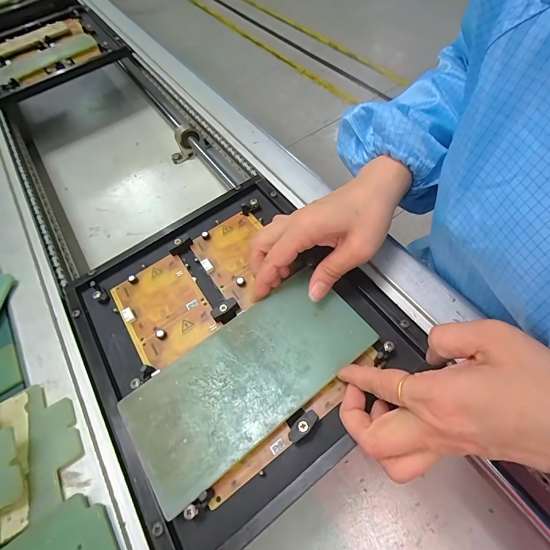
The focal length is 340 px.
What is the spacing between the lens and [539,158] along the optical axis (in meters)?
0.170

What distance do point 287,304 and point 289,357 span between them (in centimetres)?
4.5

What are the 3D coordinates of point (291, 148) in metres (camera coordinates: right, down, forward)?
(0.075, -0.545, 1.431)

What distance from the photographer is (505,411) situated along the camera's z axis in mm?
174

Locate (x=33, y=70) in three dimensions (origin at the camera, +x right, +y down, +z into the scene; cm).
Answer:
(-40.7, -34.8, 58.6)

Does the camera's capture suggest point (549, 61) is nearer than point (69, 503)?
Yes

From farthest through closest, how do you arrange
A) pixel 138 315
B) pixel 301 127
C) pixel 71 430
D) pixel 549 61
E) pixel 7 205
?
pixel 301 127, pixel 7 205, pixel 138 315, pixel 71 430, pixel 549 61

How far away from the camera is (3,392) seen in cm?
30.6

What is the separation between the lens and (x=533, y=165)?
17.3cm

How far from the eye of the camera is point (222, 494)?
0.247 metres

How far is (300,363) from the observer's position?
271 millimetres

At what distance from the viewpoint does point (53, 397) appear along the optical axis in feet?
0.952

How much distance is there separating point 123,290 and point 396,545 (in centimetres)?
33.4

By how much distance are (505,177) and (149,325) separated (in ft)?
0.979

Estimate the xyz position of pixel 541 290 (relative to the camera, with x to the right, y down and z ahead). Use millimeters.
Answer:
(145, 8, 177)

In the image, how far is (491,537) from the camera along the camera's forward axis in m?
0.291

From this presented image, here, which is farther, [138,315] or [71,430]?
[138,315]

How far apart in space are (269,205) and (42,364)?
252 mm

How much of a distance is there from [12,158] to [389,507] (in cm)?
61.5

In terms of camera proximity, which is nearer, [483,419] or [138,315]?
[483,419]

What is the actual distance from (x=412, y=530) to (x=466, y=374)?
20.7 centimetres

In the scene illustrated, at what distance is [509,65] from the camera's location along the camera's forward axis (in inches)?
6.70

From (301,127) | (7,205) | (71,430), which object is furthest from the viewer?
(301,127)
